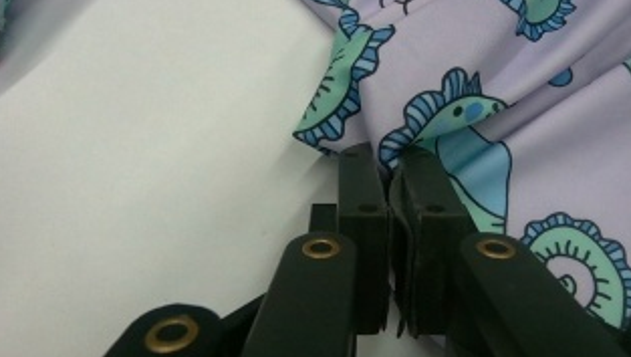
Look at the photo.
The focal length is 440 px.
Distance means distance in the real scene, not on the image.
How far off is point <291, 142> from point <49, 255>?
Answer:
Approximately 0.07 metres
So how far away from us is point <313, 77> in this picture?
Answer:
Approximately 0.13 metres
Tell me the distance from the viewpoint to point <291, 142>.
Answer:
Approximately 0.12 metres
Where along the depth axis is point <234, 126>, counting from the camera?
Answer:
Approximately 0.13 metres
Work out how far point <369, 301> is from the camera's viewpoint.
Answer:
Approximately 0.08 metres
what depth is point <432, 73> at
Answer:
Approximately 0.10 metres
